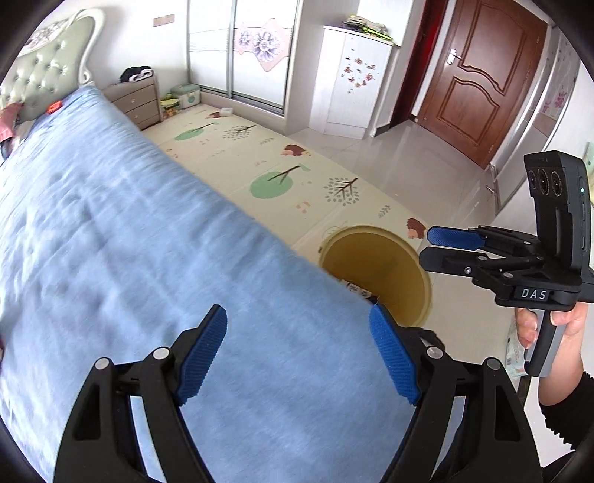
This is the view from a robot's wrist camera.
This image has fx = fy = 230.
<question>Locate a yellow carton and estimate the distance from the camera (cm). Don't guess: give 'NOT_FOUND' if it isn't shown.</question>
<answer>NOT_FOUND</answer>
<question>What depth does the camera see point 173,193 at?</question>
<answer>20.9 cm.</answer>
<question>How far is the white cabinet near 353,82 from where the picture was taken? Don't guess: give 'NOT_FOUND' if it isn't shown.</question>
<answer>106.2 cm.</answer>
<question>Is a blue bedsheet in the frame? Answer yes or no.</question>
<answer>Yes.</answer>
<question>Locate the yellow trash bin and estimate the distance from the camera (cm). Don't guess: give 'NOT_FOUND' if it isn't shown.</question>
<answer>375,256, 62.0 cm</answer>
